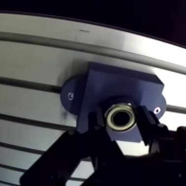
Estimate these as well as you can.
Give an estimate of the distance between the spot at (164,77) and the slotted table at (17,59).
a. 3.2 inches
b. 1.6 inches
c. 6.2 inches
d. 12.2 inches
c.
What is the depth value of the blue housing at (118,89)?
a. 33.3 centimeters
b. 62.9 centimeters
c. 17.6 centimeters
c.
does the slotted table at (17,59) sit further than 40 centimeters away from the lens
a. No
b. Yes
a.
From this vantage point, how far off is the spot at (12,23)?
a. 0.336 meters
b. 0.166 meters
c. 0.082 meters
b.
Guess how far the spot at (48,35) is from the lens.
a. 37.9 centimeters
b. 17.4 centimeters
b.
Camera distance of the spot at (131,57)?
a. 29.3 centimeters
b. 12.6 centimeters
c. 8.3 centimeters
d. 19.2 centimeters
d.
